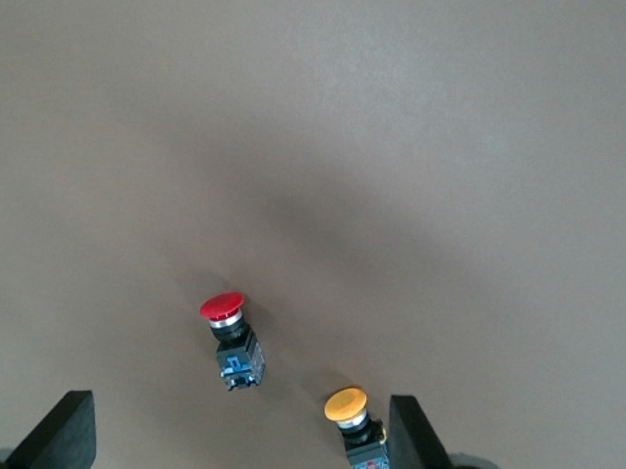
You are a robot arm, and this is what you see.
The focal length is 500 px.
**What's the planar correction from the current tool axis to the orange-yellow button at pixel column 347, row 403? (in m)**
0.071 m right, 0.124 m down

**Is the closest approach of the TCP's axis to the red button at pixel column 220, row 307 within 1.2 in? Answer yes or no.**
no

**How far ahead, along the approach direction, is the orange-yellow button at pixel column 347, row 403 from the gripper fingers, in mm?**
about 252 mm

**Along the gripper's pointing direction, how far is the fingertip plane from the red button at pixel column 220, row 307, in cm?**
about 25.4 cm

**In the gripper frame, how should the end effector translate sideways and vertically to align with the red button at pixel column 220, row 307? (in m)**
0.037 m left, 0.039 m down

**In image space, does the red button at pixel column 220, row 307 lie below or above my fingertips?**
above

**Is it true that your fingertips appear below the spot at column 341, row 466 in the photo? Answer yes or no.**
no

